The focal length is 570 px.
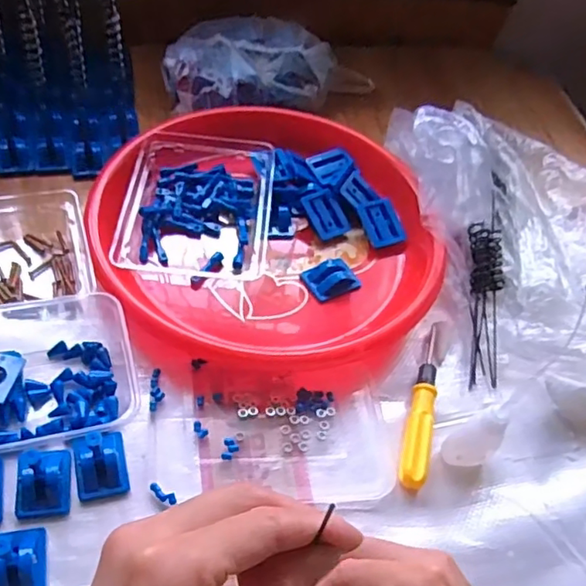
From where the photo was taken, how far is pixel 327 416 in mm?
412

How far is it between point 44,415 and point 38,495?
0.207 feet

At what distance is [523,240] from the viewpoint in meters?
0.51

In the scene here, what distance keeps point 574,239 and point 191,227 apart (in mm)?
324

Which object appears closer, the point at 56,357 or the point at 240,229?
the point at 56,357

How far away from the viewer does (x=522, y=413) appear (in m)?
0.43

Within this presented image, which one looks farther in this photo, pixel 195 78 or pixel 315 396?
pixel 195 78

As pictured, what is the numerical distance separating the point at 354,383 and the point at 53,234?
11.43 inches

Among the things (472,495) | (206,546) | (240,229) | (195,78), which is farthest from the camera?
(195,78)

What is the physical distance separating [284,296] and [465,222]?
0.505 ft

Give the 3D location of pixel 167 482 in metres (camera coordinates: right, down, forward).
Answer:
(-0.084, 0.127, 0.362)

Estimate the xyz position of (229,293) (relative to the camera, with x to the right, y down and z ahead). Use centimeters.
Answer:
(-5.4, 0.1, 47.7)

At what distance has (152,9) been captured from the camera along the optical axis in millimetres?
651

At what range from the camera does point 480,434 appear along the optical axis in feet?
1.25

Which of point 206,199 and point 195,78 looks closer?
point 206,199

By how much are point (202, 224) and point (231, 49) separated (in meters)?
0.22

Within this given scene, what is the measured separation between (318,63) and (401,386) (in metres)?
0.38

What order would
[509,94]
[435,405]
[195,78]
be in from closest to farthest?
[435,405] → [195,78] → [509,94]

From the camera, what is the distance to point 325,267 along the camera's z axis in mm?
496

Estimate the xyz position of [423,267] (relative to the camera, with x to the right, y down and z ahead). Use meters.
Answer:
(0.108, -0.020, 0.501)

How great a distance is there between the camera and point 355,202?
21.60 inches

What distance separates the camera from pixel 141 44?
660 mm

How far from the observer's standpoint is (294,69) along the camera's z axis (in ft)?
2.10
